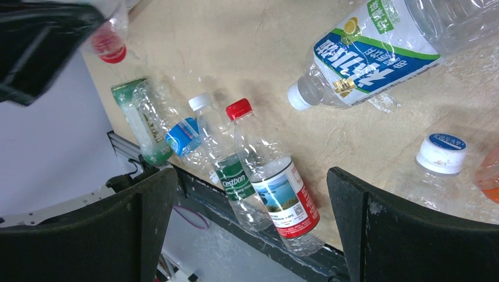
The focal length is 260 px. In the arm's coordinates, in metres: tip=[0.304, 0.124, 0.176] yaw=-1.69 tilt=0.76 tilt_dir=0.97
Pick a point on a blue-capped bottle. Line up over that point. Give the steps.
Blue-capped bottle: at (425, 181)
Spot straight below the gripper: (333, 110)
Offset right in the image ≈ 0.083 m
Offset up in the image ≈ -0.062 m
Image right, in the arm's axes = (cos(yaw), sin(yaw)) = (cos(-1.69), sin(-1.69)) = (-0.119, -0.993)
Image up, in the arm's axes = (-sin(yaw), cos(yaw)) = (0.993, -0.119)
Move = offset right × image right + offset up × image up = 0.083 × (-0.119, -0.993) + (-0.062) × (0.993, -0.119) = (-0.071, -0.075) m
New position = tip + move = (0.304, 0.124) + (-0.071, -0.075) = (0.233, 0.049) m
Length of the move = √((-0.071)² + (-0.075)²) = 0.103 m
Lined up before the move (within 0.02 m)? 0.103 ≥ 0.02, so no
